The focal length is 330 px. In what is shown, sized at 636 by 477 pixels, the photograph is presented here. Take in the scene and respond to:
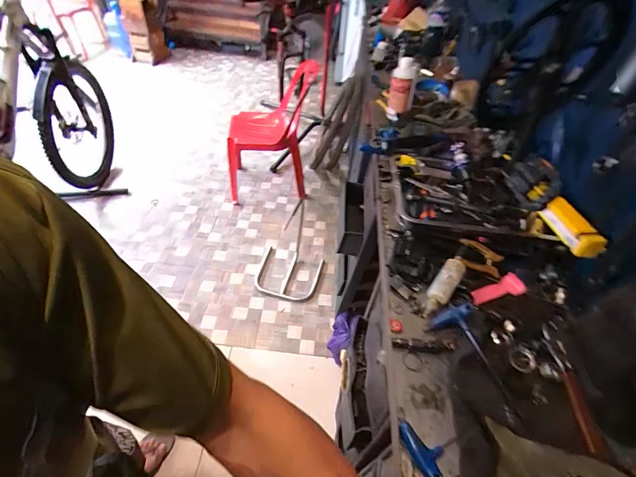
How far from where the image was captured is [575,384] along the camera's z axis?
1.910ft

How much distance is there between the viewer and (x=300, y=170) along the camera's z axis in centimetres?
230.0

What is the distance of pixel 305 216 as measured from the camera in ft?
6.821

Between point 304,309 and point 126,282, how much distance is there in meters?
1.441

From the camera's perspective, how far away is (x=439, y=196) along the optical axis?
0.810 metres

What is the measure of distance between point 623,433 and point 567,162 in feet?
1.694

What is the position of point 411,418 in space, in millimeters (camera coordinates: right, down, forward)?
(151, 290, 537)

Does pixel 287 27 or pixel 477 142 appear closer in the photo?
pixel 477 142

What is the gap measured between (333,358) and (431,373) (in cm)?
91.9

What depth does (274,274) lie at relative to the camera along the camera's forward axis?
1.743m

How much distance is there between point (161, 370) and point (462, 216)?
721mm

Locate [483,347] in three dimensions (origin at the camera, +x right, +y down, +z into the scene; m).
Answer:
(0.313, 0.207, 0.629)

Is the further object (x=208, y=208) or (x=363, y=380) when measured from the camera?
(x=208, y=208)

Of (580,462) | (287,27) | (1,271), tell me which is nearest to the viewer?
(1,271)

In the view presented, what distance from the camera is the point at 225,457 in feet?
0.960

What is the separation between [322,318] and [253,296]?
36.9 centimetres

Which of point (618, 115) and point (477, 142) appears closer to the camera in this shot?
point (618, 115)

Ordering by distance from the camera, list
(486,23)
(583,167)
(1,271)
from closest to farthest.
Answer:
(1,271) → (583,167) → (486,23)

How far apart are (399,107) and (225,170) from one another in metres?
1.440

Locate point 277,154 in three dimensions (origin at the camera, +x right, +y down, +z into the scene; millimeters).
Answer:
(-296, -615, 2436)

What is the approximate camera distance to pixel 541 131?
2.450 feet

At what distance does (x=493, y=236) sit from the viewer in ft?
2.451

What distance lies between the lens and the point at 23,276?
0.578 ft
